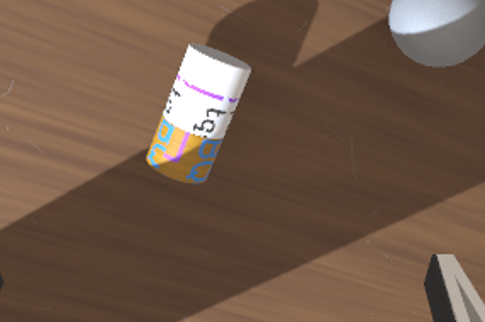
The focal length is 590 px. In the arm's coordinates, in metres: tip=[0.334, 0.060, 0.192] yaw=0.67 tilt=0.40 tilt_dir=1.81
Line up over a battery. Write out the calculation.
Battery: pixel (197, 114)
Going straight down, the gripper lands at: (188, 130)
Error right in the image ≈ 0.004 m
Error up in the image ≈ 0.006 m
Image right, in the arm's axes = (cos(yaw), sin(yaw)) = (cos(0.67), sin(0.67)) = (0.784, 0.621)
Image up, in the arm's axes = (-sin(yaw), cos(yaw)) = (-0.621, 0.784)
Move = error right * image right + error up * image up = 0.004 * (0.784, 0.621) + 0.006 * (-0.621, 0.784) = (-0.001, 0.007) m
New position = tip + move = (0.334, 0.060) + (-0.001, 0.007) = (0.333, 0.067) m
Distance to move = sqrt((-0.001)^2 + 0.007^2) = 0.007 m
Lined up before the move (within 0.02 m)? 0.007 < 0.02, so yes
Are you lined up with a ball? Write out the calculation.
Ball: pixel (441, 16)
Going straight down, the gripper lands at: (188, 130)
Error right in the image ≈ 0.093 m
Error up in the image ≈ 0.043 m
Image right, in the arm's axes = (cos(yaw), sin(yaw)) = (cos(0.67), sin(0.67)) = (0.784, 0.621)
Image up, in the arm's axes = (-sin(yaw), cos(yaw)) = (-0.621, 0.784)
Move = error right * image right + error up * image up = 0.093 * (0.784, 0.621) + 0.043 * (-0.621, 0.784) = (0.046, 0.091) m
New position = tip + move = (0.334, 0.060) + (0.046, 0.091) = (0.380, 0.151) m
Distance to move = sqrt(0.046^2 + 0.091^2) = 0.102 m
Lined up (within 0.02 m)? 0.102 >= 0.02, so no
